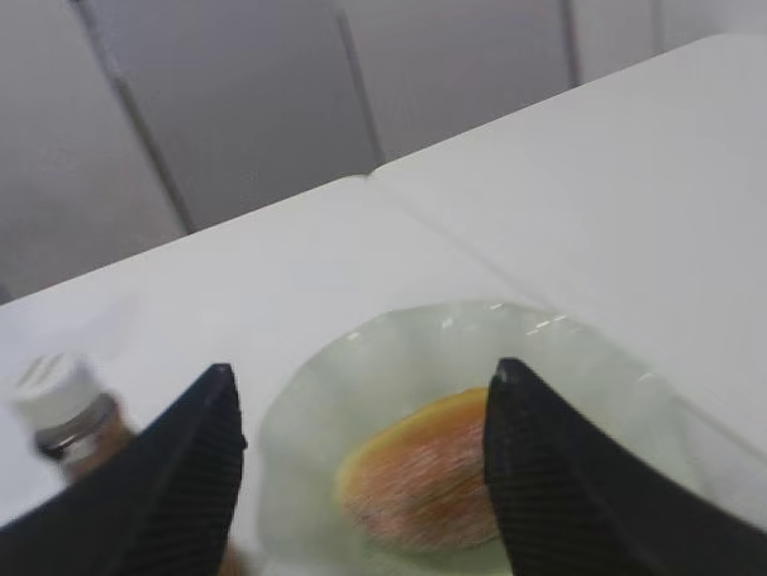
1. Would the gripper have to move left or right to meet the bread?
right
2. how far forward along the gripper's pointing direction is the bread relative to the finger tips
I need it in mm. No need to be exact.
122
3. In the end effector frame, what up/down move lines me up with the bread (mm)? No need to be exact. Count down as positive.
152
